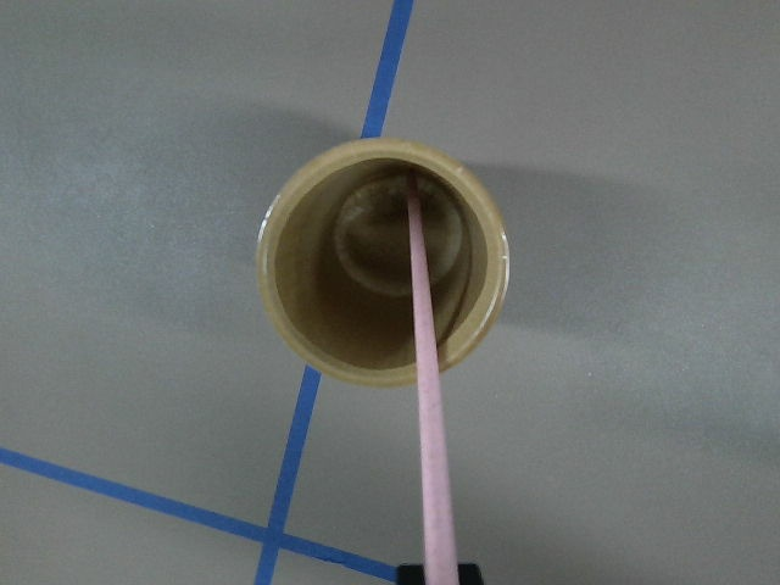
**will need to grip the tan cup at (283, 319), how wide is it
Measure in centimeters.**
~8.1 centimeters

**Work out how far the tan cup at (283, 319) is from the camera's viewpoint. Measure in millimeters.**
~188 millimeters

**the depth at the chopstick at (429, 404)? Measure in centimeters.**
~15.8 centimeters

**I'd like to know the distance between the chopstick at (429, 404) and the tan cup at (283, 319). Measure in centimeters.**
~6.0 centimeters

